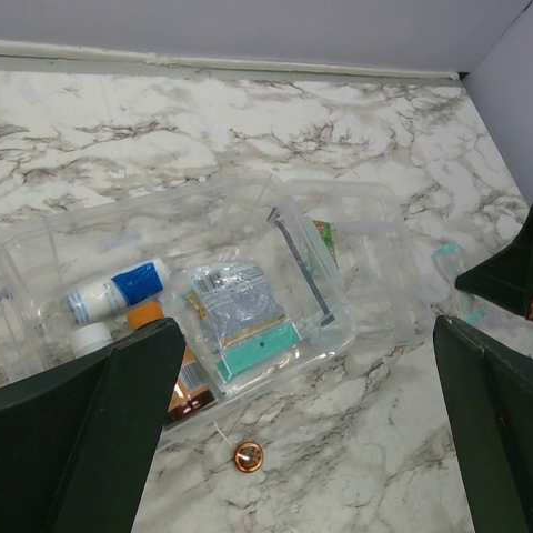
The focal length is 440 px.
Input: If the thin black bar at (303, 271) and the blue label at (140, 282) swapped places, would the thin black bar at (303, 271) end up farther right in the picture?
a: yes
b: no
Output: b
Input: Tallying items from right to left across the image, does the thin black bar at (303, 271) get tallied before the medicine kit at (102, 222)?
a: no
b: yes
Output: b
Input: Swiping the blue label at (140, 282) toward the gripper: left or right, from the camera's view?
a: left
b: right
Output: b
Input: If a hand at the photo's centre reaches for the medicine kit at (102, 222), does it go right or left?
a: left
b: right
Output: a
